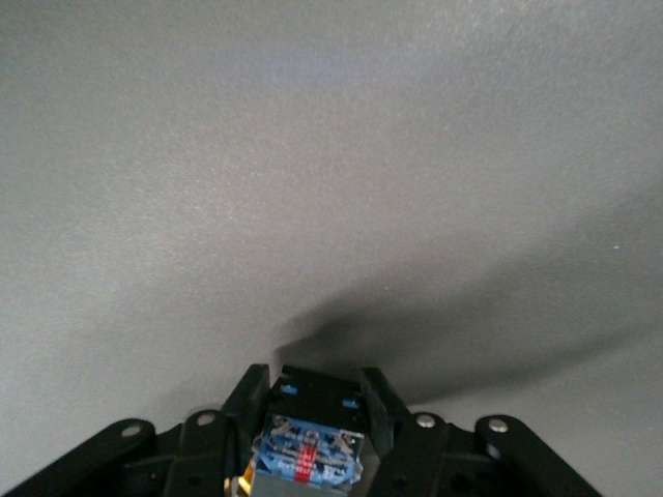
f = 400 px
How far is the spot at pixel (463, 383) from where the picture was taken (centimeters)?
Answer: The depth is 14.7 centimetres.
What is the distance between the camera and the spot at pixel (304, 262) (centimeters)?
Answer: Maybe 14.4 centimetres.
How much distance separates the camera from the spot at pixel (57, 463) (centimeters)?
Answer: Around 9.6 centimetres.
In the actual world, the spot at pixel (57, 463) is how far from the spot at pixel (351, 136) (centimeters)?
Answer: 12.0 centimetres or so.
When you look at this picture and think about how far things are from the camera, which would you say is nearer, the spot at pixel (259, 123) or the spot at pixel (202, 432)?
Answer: The spot at pixel (202, 432) sits closer.
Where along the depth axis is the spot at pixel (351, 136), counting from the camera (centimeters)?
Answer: That's 13.1 centimetres.
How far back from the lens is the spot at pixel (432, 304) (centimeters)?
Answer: That's 14.1 centimetres.
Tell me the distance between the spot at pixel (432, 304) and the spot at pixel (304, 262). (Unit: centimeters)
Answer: Roughly 4.8 centimetres in a straight line.
